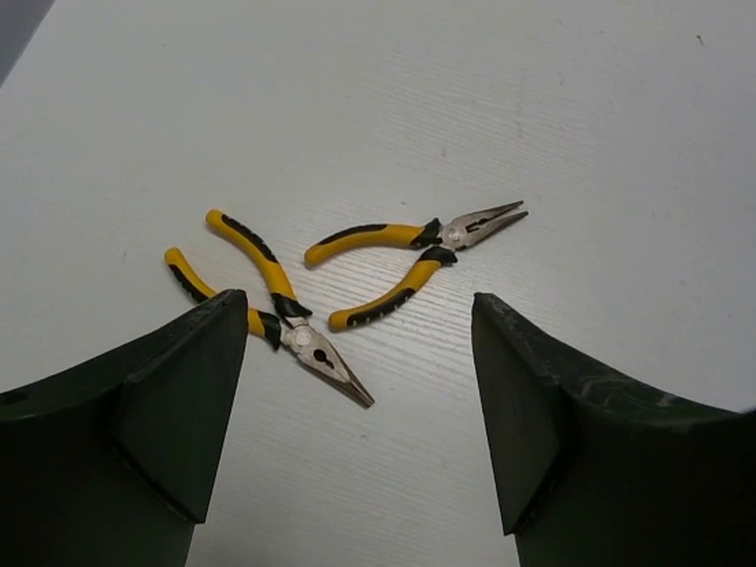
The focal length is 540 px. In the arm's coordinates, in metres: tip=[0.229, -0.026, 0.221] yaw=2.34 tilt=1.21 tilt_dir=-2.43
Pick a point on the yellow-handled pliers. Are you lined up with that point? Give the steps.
Yellow-handled pliers: at (314, 351)
Spot straight below the gripper: (325, 369)
Error right in the picture ≈ -0.008 m
Error up in the picture ≈ 0.012 m
Picture right, in the arm's axes = (cos(yaw), sin(yaw)) = (cos(2.34), sin(2.34)) = (-0.696, 0.718)
Picture up, in the arm's axes = (-sin(yaw), cos(yaw)) = (-0.718, -0.696)
Move = error right · picture right + error up · picture up = -0.008 · (-0.696, 0.718) + 0.012 · (-0.718, -0.696) = (-0.003, -0.014) m
Goal = tip + move = (0.229, -0.026) + (-0.003, -0.014) = (0.226, -0.040) m
Distance to move = √((-0.003)² + (-0.014)²) = 0.014 m
Lined up (within 0.02 m)? 0.014 < 0.02, so yes
